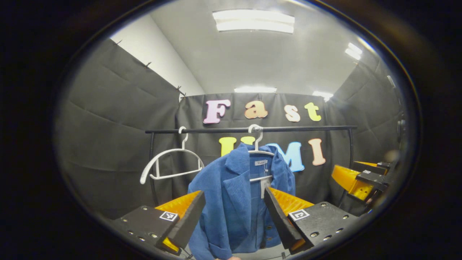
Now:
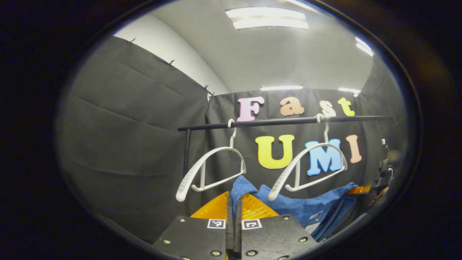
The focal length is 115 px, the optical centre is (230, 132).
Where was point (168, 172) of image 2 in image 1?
[141, 168]
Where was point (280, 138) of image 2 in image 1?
[242, 139]
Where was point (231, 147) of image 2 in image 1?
[183, 149]
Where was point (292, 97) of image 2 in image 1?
[258, 101]
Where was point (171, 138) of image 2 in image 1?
[144, 138]
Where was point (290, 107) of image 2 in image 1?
[255, 110]
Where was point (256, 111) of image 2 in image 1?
[222, 113]
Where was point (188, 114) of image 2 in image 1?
[159, 115]
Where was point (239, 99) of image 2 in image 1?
[207, 101]
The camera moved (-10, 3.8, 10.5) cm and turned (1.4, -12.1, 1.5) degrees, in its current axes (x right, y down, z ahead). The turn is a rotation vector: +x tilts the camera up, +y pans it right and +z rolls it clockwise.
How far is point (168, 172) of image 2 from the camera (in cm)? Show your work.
In image 1: (141, 168)
Lens distortion: too large to triangulate
Depth ≈ 76.9 cm
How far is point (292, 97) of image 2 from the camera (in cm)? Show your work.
In image 1: (258, 101)
Lens distortion: too large to triangulate
Depth ≈ 103.8 cm
